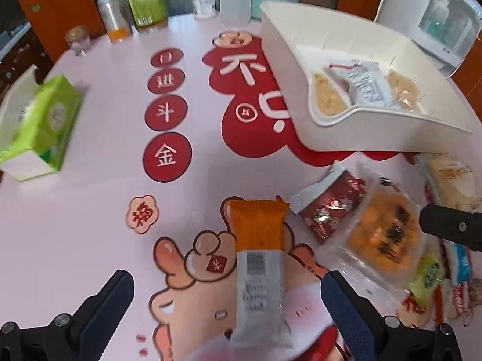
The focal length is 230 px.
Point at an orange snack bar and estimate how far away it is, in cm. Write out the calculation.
Location: (258, 221)
Opposite edges: (259, 200), (261, 250)
Size in the image = √((261 - 259)² + (250 - 200)²) = 50 px
Actual size ≈ 4.3 cm
Distance from the camera = focal length × actual size / size in the image = 230 × 4.3 / 50 = 19.8 cm
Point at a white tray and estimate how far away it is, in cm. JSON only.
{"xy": [300, 35], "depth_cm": 28.0}
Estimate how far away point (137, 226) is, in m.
0.208
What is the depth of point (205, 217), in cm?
21.0
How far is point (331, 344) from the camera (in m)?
0.167
